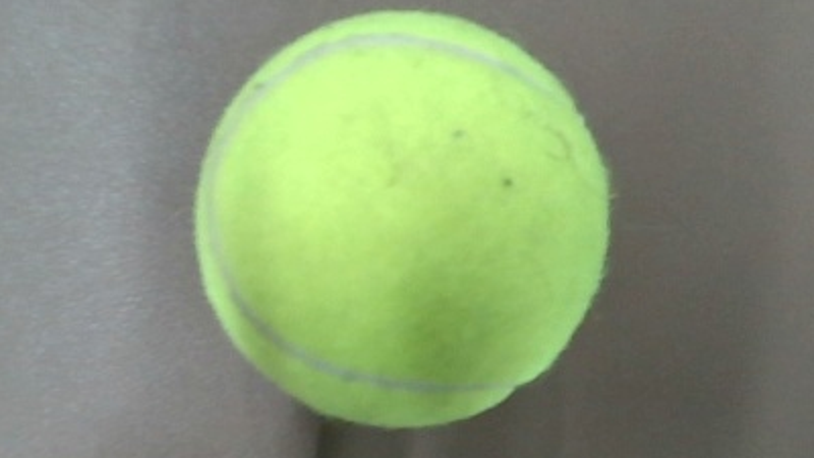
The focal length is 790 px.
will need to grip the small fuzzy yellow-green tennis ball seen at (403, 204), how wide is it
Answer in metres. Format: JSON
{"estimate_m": 0.059}
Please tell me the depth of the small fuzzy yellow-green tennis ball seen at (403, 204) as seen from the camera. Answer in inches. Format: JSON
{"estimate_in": 4.1}
